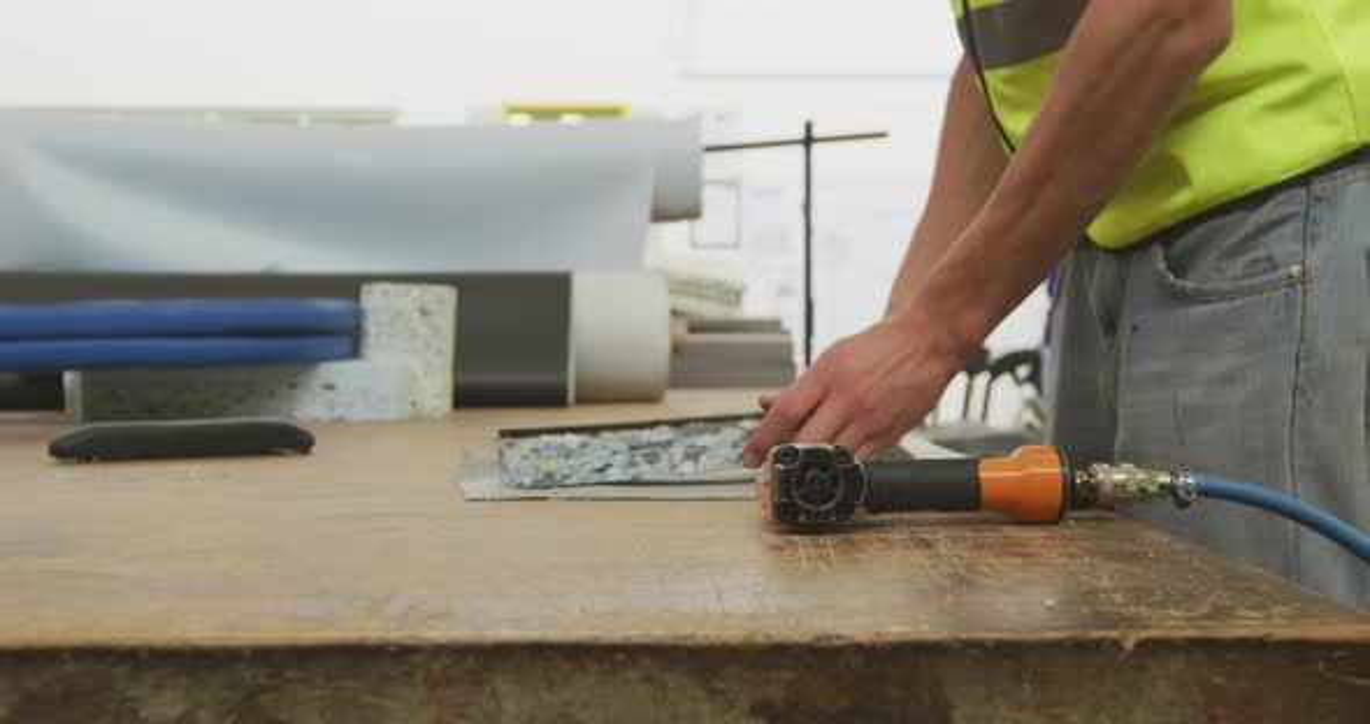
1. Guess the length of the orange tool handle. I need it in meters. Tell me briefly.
That's around 0.15m.
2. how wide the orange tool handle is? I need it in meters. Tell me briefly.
Approximately 0.04m.
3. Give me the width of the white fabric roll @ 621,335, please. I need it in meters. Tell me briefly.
I'd estimate 0.18m.
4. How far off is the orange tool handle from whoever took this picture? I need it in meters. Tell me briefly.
1.14m.
